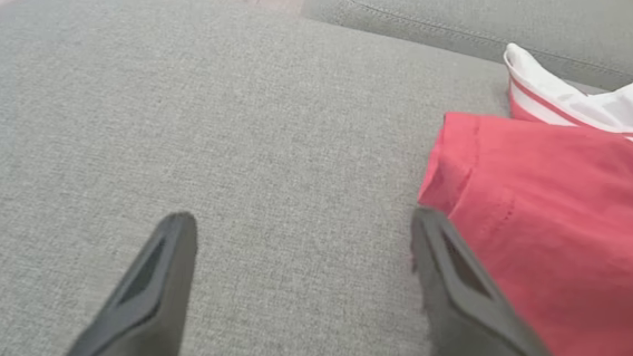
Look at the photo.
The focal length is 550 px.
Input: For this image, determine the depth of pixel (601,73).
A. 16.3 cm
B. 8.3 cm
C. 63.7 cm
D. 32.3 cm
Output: C
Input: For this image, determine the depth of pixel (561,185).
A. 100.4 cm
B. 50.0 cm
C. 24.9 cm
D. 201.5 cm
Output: C
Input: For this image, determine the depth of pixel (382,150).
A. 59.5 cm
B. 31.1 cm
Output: B
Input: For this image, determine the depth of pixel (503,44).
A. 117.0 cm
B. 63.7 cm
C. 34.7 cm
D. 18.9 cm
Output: B
